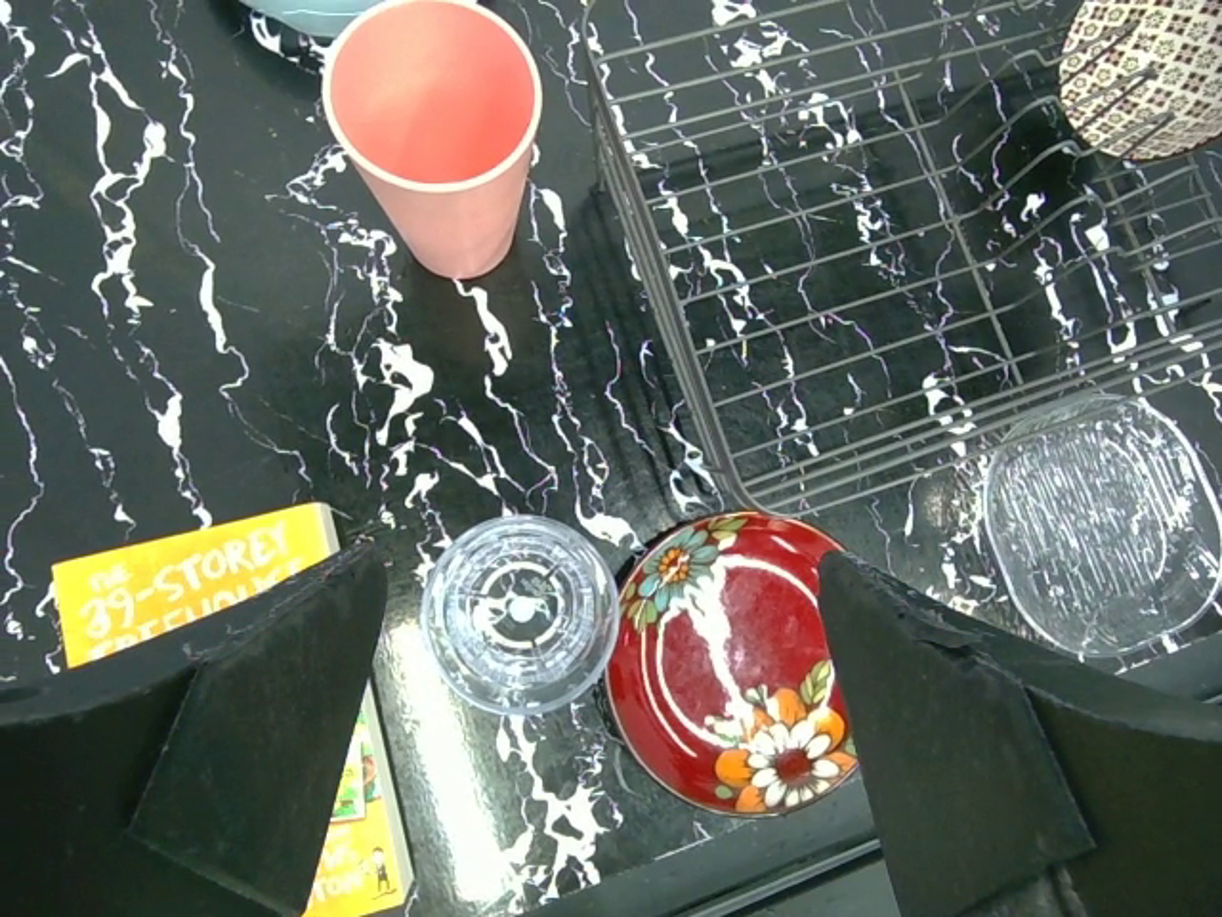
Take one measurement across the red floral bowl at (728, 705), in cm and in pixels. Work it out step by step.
True span ≈ 15.3 cm
Edges: (713, 519), (739, 812)
Apparent span = √((739 − 713)² + (812 − 519)²) = 294 px
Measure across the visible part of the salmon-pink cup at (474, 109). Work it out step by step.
True span ≈ 8.4 cm
Edges: (367, 181), (535, 69)
Apparent span = √((535 − 367)² + (181 − 69)²) = 202 px
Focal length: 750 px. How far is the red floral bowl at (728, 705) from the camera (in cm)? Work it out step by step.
Depth = focal length × true span ÷ apparent span = 750 × 15.3 ÷ 294 = 39.0 cm
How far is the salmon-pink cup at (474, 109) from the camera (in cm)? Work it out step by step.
Depth = focal length × true span ÷ apparent span = 750 × 8.4 ÷ 202 = 31.2 cm
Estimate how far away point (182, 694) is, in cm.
7.8
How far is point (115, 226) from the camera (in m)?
0.404
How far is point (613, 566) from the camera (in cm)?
41.0
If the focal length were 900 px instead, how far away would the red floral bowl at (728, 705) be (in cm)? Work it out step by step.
Depth = focal length × true span ÷ apparent span = 900 × 15.3 ÷ 294 = 46.8 cm
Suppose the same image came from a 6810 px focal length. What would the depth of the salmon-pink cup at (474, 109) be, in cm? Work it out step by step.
Depth = focal length × true span ÷ apparent span = 6810 × 8.4 ÷ 202 = 283.2 cm
